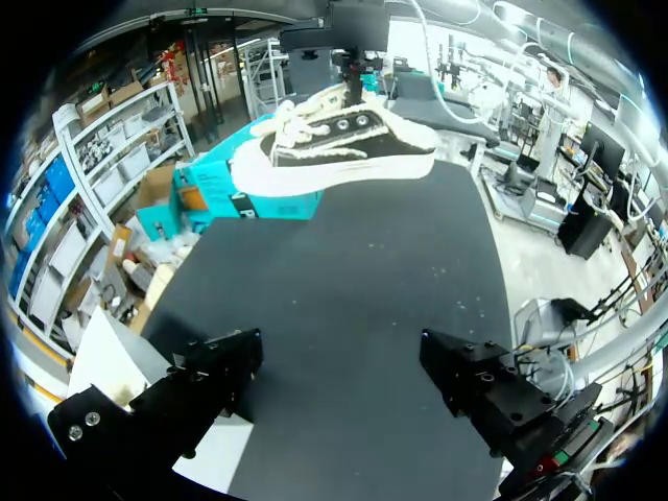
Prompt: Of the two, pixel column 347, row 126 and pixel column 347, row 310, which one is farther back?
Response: Pixel column 347, row 310.

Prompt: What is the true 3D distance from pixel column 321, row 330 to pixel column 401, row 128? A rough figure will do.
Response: Approximately 28 centimeters.

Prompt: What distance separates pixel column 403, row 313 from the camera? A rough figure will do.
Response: Approximately 32 centimeters.

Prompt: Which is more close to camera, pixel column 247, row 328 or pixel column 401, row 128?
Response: Pixel column 401, row 128.

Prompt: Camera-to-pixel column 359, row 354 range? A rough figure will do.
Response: Approximately 29 centimeters.

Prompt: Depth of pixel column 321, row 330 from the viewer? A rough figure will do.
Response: Approximately 31 centimeters.

